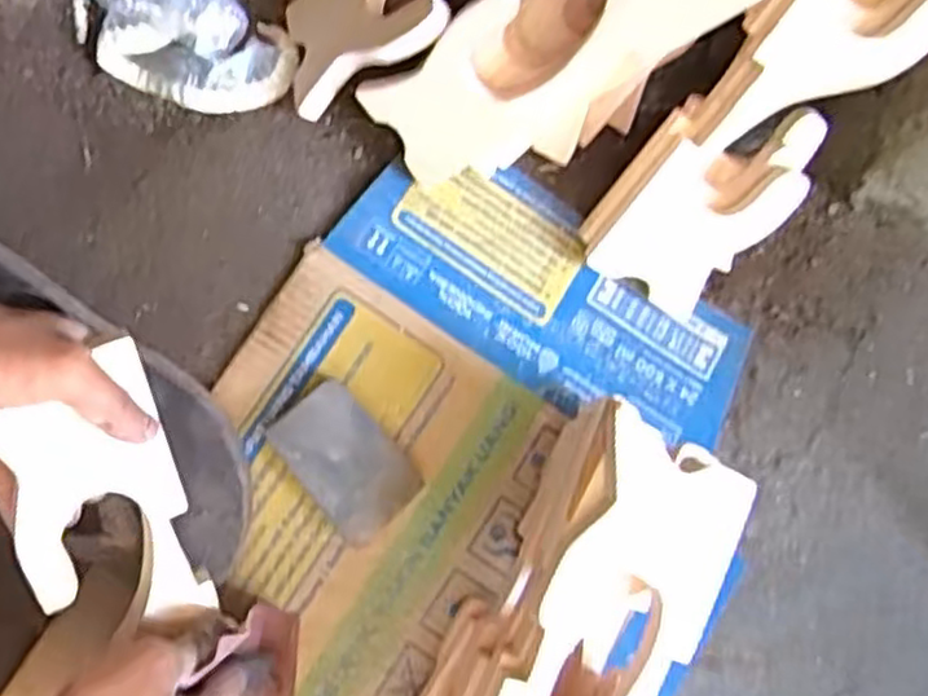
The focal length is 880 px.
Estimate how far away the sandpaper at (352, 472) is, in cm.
48.5
